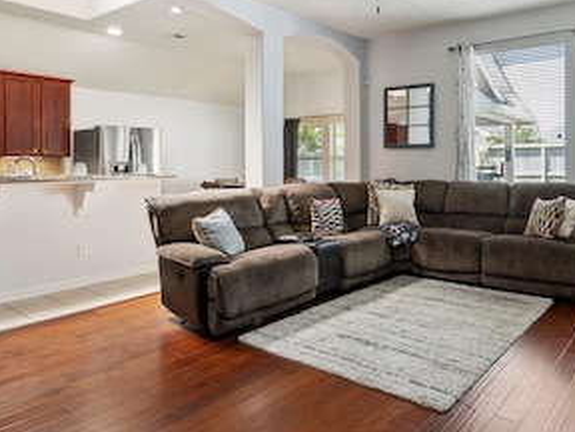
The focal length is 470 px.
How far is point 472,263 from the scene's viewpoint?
165 inches

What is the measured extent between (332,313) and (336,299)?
1.19ft

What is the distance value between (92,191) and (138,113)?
298cm

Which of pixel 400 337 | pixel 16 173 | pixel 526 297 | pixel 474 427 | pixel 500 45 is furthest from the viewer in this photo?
pixel 16 173

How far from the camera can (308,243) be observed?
4.12 m

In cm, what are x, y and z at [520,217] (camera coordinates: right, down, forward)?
(236, 1, 442)

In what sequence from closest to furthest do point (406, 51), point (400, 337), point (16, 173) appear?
point (400, 337), point (406, 51), point (16, 173)

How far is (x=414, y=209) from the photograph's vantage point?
5.07 meters

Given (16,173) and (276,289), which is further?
(16,173)

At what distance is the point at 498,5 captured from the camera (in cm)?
436

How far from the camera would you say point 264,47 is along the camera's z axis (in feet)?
15.9

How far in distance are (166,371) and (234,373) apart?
1.31ft

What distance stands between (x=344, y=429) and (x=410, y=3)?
3.97 meters

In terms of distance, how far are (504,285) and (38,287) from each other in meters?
4.15

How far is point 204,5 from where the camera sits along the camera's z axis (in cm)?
432

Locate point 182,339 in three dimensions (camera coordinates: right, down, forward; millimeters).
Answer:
(-645, 799, 3526)

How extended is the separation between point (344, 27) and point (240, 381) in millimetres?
4242

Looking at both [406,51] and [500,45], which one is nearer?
[500,45]

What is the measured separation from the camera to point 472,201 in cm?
476

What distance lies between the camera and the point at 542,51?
4.50 m

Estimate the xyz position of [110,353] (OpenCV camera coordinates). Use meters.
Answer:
(-1.04, 0.82, 3.37)

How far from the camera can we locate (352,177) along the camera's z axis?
6.17m
